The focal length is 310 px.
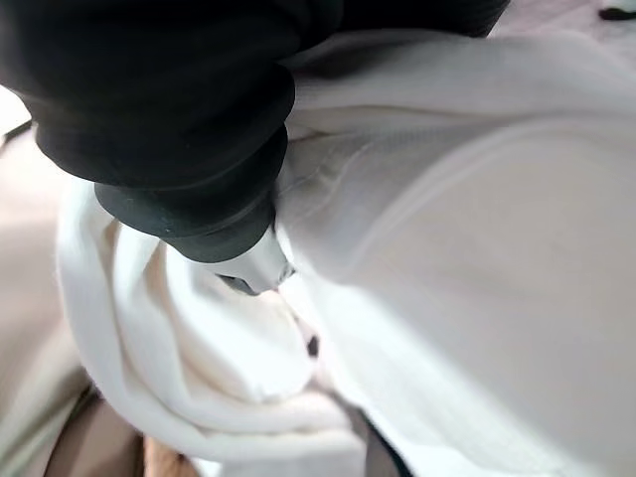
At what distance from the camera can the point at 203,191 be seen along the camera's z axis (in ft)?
0.190

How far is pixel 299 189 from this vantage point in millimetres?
69

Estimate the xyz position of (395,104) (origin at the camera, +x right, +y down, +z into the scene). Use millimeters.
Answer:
(19, -31, 66)

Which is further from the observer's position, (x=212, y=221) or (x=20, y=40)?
(x=212, y=221)

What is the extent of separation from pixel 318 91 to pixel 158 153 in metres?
0.035

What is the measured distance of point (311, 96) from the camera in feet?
0.210

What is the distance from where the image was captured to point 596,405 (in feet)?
0.238

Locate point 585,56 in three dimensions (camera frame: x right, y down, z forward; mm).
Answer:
(68, -47, 74)

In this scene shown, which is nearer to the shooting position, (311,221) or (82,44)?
(82,44)

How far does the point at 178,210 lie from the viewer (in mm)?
59

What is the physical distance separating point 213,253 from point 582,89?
0.097 m

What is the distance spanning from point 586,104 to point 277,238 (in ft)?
0.269

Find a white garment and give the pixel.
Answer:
[477,258]

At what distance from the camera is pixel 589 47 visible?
7.4cm

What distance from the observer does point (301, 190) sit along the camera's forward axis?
69mm

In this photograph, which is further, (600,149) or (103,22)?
(600,149)

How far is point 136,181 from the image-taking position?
51mm

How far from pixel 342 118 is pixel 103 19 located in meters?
0.045
